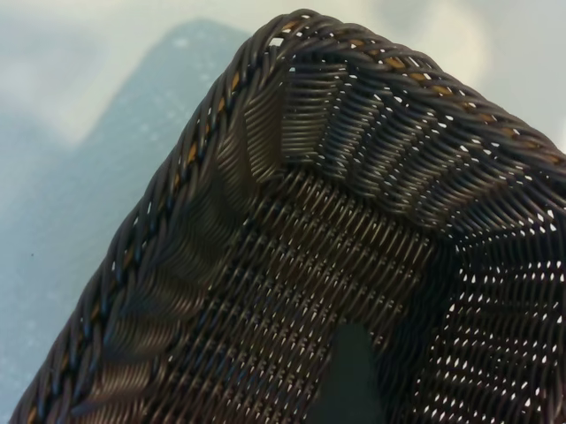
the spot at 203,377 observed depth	26.9 cm
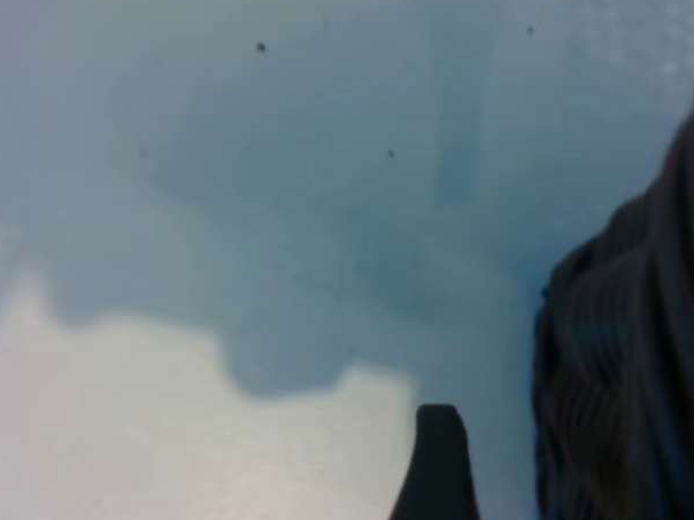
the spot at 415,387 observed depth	15.2 cm
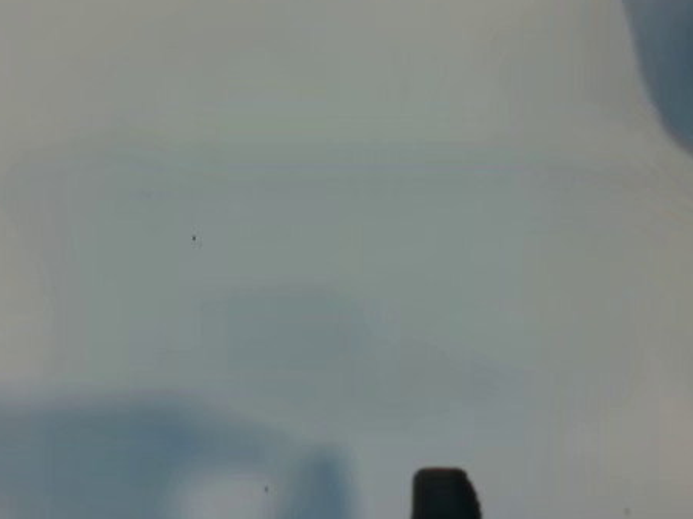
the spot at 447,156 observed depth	37.9 cm
